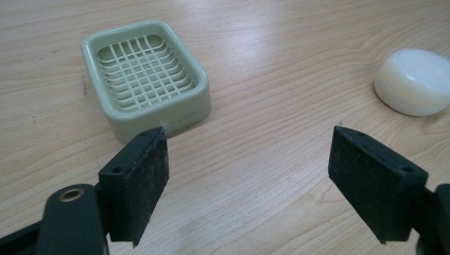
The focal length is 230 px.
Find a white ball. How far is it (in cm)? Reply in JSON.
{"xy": [411, 82], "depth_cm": 19.9}
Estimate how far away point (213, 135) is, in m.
0.20
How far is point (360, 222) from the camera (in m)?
0.16
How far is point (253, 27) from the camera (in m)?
0.30
